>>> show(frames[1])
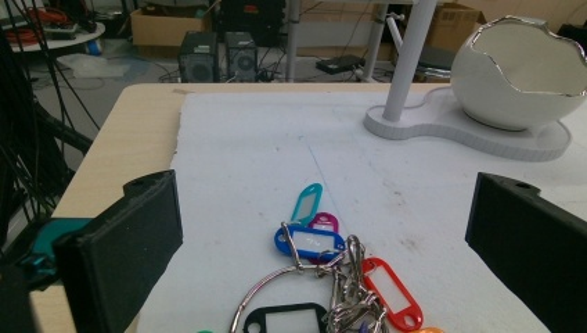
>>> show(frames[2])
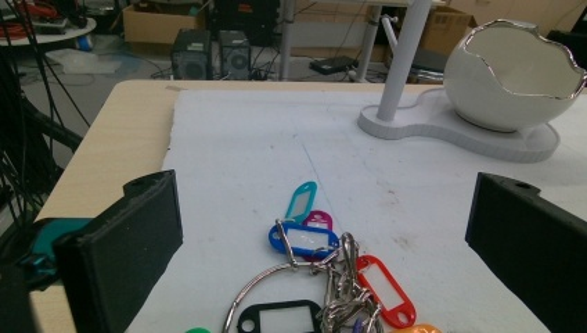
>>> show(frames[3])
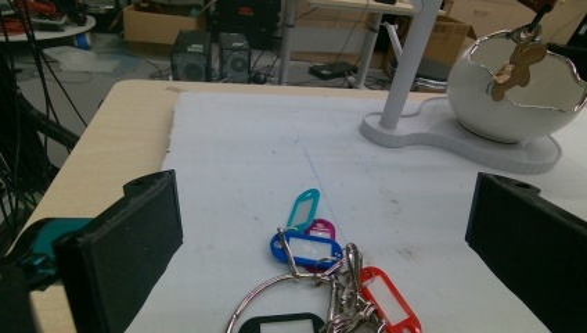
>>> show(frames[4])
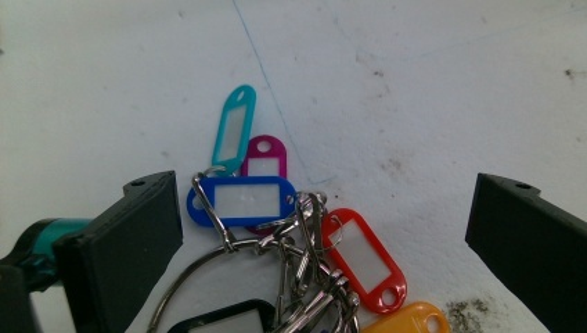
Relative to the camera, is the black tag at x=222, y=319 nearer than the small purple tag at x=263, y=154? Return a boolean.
true
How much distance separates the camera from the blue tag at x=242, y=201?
The distance from the camera to the blue tag at x=242, y=201 is 0.134 metres.
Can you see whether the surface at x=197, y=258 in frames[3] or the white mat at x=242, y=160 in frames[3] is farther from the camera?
Between the surface at x=197, y=258 in frames[3] and the white mat at x=242, y=160 in frames[3], the more distant from the lens is the white mat at x=242, y=160 in frames[3].
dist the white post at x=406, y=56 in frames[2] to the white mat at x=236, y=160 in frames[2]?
A straight line from the white post at x=406, y=56 in frames[2] to the white mat at x=236, y=160 in frames[2] would be 0.202 metres long.
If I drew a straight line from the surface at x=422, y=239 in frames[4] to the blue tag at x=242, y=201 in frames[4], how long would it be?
In the real scene, the surface at x=422, y=239 in frames[4] and the blue tag at x=242, y=201 in frames[4] are separated by 0.085 metres, point to point.
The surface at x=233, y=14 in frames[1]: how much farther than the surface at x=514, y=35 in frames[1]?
Measured from the camera, the surface at x=233, y=14 in frames[1] sits behind the surface at x=514, y=35 in frames[1] by 2.049 metres.
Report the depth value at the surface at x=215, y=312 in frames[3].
The distance from the camera to the surface at x=215, y=312 in frames[3] is 0.165 metres.
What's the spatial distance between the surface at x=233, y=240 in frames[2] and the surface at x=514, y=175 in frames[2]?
Taking depth into account, the surface at x=233, y=240 in frames[2] and the surface at x=514, y=175 in frames[2] are 0.293 metres apart.
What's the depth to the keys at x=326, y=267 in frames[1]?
Looking through the camera, the keys at x=326, y=267 in frames[1] is about 0.191 metres away.
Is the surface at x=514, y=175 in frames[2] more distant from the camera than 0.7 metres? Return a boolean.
false
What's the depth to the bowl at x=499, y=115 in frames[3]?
The camera is separated from the bowl at x=499, y=115 in frames[3] by 0.317 metres.
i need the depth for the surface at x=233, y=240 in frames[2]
Relative to the camera, the surface at x=233, y=240 in frames[2] sits at a depth of 0.207 metres.
